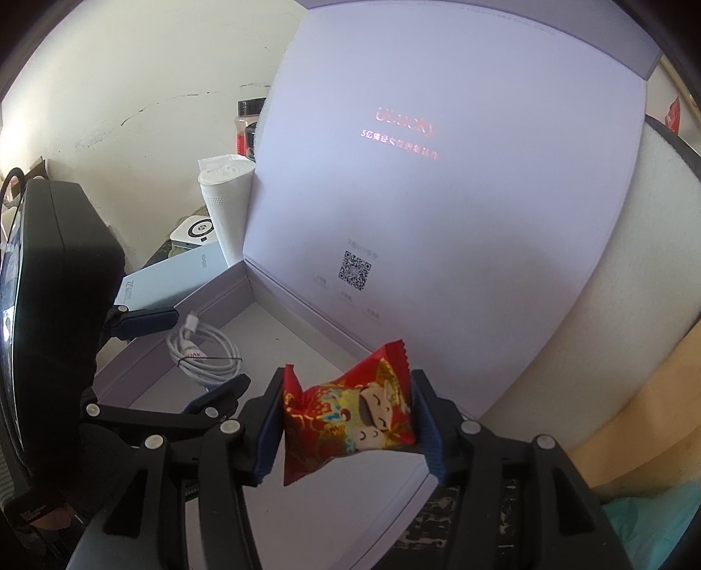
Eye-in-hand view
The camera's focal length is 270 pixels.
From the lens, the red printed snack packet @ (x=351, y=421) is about 9.2cm away.
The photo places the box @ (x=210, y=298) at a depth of 21.1cm.
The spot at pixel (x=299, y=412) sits 9.4cm from the camera.
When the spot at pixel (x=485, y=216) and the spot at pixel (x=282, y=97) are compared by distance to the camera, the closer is the spot at pixel (x=485, y=216).
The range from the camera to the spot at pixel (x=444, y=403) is 8.9cm.
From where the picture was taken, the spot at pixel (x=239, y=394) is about 15.1cm away.
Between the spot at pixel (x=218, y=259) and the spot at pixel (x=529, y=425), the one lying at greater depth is the spot at pixel (x=218, y=259).
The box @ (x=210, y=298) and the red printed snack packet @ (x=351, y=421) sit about 17.5cm from each other.
